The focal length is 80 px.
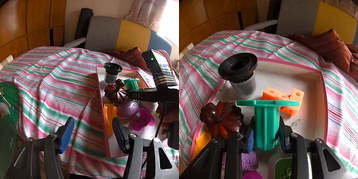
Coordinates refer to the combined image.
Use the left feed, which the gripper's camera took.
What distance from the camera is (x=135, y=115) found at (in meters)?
0.20

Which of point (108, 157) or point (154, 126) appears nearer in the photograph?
point (108, 157)

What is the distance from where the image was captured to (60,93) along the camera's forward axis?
0.791 ft

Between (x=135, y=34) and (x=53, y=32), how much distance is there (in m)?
1.04

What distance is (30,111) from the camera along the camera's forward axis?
0.18 m

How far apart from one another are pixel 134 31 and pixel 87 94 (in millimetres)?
965

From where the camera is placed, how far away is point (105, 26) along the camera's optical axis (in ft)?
2.57

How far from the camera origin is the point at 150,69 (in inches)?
4.86

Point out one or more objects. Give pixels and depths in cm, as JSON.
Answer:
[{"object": "purple egg", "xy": [128, 110], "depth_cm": 17.6}, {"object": "striped tablecloth", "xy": [55, 88], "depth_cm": 25.7}]

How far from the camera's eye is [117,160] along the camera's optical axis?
0.12 meters

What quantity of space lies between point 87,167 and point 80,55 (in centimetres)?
46.2

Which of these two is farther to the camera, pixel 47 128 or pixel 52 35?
pixel 52 35

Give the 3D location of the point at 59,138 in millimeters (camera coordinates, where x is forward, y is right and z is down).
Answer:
(69, -30, 47)

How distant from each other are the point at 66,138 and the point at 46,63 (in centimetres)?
39.7

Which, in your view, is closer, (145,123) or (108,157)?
(108,157)

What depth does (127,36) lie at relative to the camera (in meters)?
0.76

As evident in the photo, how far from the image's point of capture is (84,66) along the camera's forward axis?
0.36 metres

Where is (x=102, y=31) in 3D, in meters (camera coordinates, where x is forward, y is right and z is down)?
(0.826, 0.138, -0.687)
